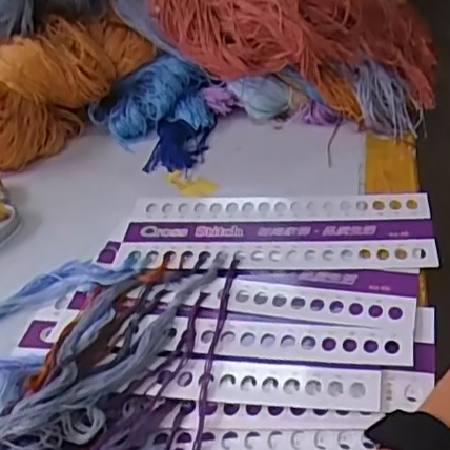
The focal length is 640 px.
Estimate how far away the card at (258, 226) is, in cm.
51.1
